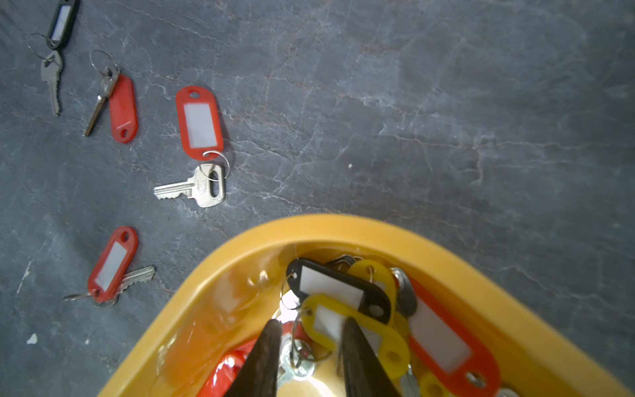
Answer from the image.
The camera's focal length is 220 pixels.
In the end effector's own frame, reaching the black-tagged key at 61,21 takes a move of 211 mm left, 128 mm up and 163 mm forward.
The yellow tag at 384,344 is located 30 mm from the end effector's fingertips.
